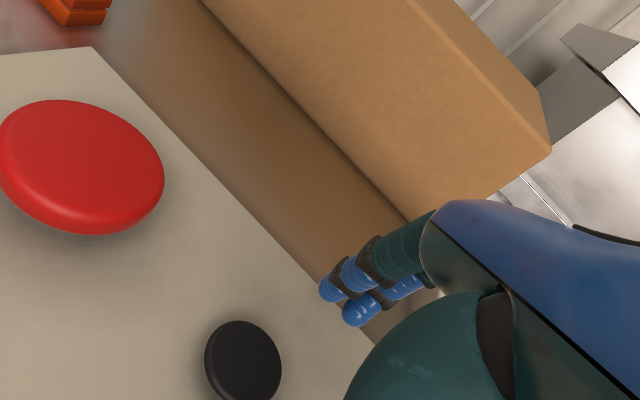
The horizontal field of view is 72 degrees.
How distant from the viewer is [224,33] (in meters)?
0.388

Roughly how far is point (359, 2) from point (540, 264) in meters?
0.308

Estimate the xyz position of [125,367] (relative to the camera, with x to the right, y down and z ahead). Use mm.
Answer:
(-71, 61, 159)

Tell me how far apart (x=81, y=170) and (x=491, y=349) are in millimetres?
149

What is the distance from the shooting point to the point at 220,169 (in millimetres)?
276

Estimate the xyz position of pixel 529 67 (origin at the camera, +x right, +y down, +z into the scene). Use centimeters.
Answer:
(59.3, -37.5, 124.1)

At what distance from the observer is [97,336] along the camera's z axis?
15.9 cm

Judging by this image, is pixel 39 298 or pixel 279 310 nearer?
pixel 39 298

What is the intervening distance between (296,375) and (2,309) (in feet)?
0.396

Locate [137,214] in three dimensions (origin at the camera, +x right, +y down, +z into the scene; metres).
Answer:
(-0.069, 0.006, 0.166)

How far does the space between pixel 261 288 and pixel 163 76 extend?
0.543ft

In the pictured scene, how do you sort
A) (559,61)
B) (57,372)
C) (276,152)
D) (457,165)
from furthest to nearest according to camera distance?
(559,61) > (457,165) > (276,152) > (57,372)

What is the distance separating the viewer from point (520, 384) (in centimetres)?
6.9

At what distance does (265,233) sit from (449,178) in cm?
18.4

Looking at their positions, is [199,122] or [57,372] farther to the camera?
[199,122]

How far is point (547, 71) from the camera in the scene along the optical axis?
122.8 cm

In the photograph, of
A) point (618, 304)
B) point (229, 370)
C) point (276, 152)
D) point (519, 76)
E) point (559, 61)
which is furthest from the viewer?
point (559, 61)

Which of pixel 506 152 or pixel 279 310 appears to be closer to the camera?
pixel 279 310

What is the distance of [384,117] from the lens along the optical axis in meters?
0.366

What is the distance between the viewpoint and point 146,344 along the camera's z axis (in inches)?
6.64

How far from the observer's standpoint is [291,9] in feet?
1.184

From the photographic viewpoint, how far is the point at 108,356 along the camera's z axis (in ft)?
0.516

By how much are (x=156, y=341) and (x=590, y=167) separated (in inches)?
25.19
